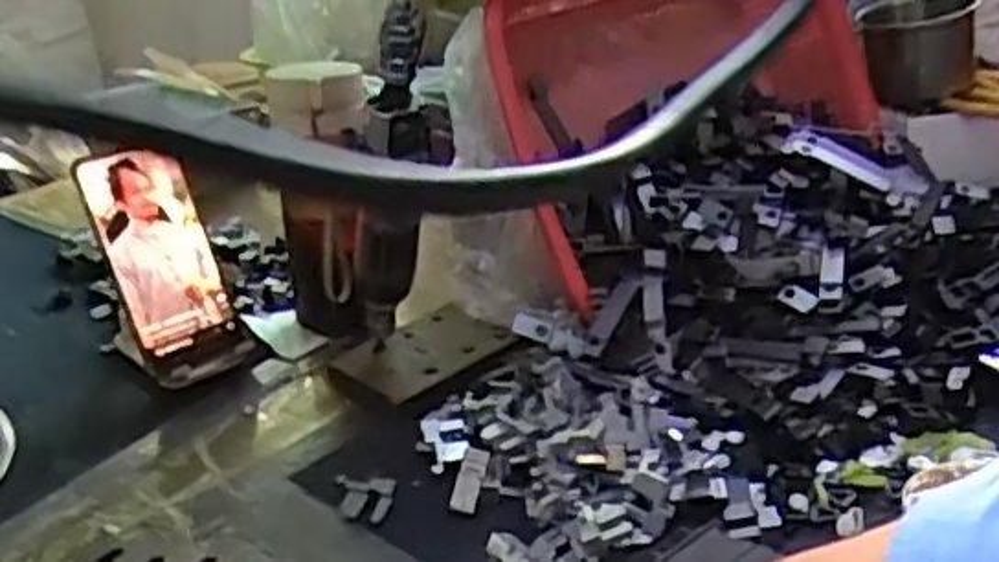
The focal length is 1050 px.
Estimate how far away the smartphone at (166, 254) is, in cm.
75.9
